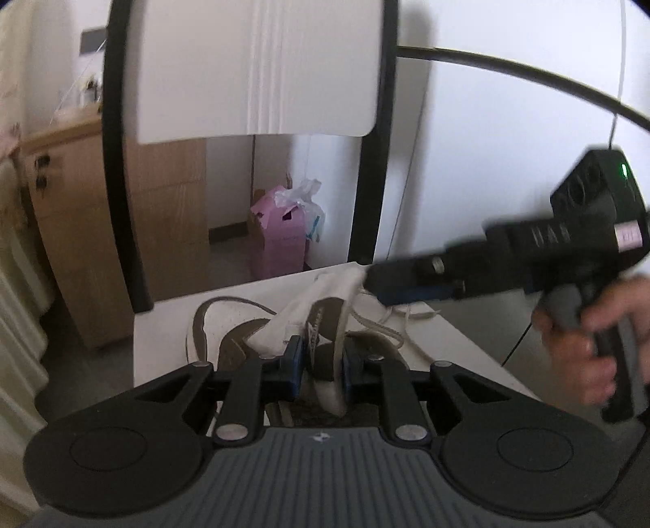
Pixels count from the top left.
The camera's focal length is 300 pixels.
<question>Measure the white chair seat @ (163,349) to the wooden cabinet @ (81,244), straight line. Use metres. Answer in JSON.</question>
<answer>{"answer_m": 0.442}</answer>
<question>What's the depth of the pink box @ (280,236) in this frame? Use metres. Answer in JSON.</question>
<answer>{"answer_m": 0.872}</answer>
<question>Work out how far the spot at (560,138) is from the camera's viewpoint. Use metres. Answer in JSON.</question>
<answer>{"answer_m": 0.320}</answer>
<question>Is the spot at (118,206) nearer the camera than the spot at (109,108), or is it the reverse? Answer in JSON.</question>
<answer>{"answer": "spot at (109,108)"}</answer>
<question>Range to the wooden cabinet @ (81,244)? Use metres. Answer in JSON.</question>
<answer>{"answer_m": 0.502}</answer>
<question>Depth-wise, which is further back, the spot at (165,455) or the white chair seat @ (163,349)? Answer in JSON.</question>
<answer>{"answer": "white chair seat @ (163,349)"}</answer>
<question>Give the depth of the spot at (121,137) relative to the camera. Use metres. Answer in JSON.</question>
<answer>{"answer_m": 0.225}</answer>
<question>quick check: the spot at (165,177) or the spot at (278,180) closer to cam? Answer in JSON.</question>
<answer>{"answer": "spot at (165,177)"}</answer>
